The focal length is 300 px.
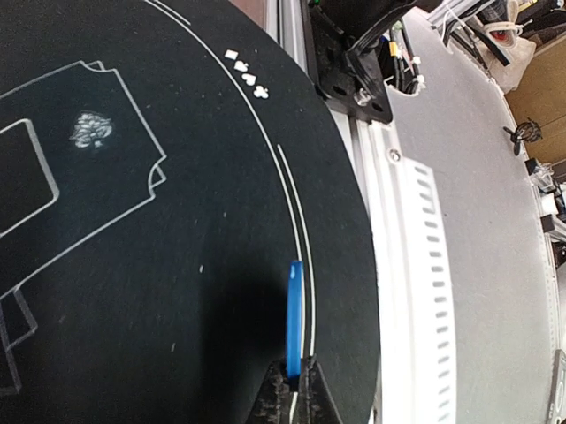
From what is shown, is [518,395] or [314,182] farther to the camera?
[518,395]

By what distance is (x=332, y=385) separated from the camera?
0.425 feet

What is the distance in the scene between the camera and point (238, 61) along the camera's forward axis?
15.8 cm

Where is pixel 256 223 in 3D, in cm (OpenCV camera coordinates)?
(-1.6, 0.1, 13.6)

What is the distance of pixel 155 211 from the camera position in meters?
0.11

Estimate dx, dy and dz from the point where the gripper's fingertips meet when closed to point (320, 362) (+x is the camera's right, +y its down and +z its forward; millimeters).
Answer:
(13, 16, 37)

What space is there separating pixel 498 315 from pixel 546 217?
1.035ft

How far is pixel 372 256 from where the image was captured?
165mm

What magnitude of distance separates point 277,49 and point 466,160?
223 millimetres

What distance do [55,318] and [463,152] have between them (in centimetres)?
35.2

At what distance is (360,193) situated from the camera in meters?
0.17

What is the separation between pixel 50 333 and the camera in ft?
0.26

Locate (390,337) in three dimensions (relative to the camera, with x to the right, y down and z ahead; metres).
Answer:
(0.057, 0.068, 0.157)

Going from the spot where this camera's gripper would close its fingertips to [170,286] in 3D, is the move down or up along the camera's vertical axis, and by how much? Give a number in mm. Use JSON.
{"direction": "up", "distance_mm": 26}

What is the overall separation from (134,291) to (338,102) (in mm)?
162

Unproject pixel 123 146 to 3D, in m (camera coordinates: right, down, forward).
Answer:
(-0.074, -0.033, 0.113)

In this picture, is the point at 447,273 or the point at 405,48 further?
the point at 405,48

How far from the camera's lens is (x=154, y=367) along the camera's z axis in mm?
96

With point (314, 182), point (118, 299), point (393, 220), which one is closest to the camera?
point (118, 299)

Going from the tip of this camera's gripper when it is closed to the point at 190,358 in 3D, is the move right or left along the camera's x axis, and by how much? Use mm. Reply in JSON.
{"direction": "left", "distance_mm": 41}

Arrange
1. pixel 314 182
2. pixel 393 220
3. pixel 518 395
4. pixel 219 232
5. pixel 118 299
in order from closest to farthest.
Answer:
pixel 118 299, pixel 219 232, pixel 314 182, pixel 393 220, pixel 518 395

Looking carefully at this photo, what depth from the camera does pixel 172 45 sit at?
0.14m

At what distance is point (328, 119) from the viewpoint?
0.18 meters

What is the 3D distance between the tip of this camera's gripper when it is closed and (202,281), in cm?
5.2

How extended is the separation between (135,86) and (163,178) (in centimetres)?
5.3

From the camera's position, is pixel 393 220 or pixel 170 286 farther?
pixel 393 220

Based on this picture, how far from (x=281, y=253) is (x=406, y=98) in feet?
0.65
